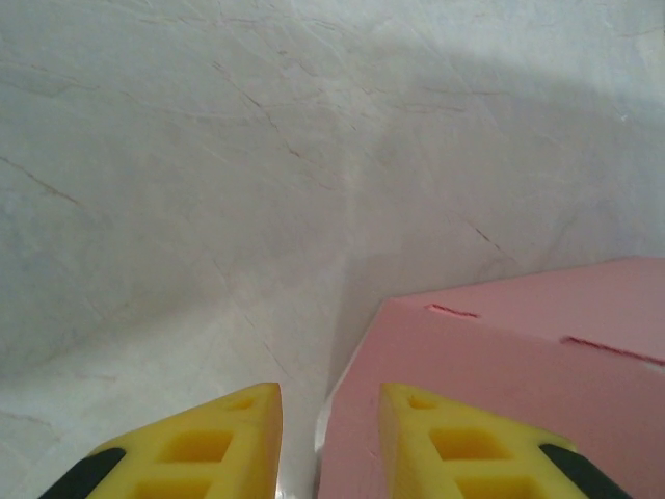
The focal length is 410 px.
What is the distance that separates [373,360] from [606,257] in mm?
168

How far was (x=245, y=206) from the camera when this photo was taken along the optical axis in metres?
0.120

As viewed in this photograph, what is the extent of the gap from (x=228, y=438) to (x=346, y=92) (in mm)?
109

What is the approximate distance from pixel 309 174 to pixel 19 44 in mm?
78

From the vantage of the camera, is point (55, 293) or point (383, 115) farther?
point (383, 115)

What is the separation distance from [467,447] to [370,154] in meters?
0.098

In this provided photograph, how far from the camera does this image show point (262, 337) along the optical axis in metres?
0.126

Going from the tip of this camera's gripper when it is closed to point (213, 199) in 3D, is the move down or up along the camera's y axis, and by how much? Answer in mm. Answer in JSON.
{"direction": "up", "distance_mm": 50}

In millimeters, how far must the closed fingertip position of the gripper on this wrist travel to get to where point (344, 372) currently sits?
50

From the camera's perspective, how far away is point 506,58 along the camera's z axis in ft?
0.562

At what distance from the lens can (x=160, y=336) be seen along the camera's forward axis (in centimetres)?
11.1

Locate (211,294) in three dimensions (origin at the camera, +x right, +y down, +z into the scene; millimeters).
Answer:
(-33, 13, 117)

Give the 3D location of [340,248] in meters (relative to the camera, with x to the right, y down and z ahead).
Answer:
(0.005, -0.001, 0.138)

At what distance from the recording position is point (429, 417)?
72mm

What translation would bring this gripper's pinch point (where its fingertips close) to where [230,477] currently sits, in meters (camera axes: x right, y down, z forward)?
(-0.014, -0.004, -0.037)

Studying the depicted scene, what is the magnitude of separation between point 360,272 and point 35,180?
0.096 m

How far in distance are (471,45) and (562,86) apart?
6.3cm

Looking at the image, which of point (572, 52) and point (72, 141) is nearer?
point (72, 141)

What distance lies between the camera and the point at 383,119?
14.3 cm

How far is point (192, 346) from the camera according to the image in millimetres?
116

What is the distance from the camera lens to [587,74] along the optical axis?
20.2 cm

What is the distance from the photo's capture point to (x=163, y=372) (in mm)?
112

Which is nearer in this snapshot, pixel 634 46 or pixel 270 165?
pixel 270 165

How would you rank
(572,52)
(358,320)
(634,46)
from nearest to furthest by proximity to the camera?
(358,320)
(572,52)
(634,46)

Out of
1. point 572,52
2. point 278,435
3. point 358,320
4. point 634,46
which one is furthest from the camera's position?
point 634,46

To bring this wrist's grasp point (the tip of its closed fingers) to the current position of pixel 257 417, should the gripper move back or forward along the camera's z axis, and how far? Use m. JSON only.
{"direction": "back", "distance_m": 0.020}

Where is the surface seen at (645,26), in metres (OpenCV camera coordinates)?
(0.177, -0.124, 0.225)
